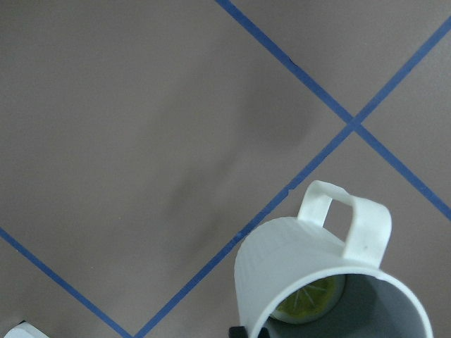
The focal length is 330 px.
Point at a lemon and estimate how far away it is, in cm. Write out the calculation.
Pixel: (309, 303)
Edge pixels: (276, 319), (344, 285)
Apparent size = √((344 - 276)² + (319 - 285)²) = 76 px
Physical size ≈ 5.0 cm
Distance = focal length × physical size / apparent size = 330 × 5.0 / 76 = 21.7 cm
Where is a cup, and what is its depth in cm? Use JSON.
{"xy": [290, 253], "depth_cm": 16.7}
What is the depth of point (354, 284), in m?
0.205
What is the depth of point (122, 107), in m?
0.377
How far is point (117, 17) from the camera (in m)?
0.359
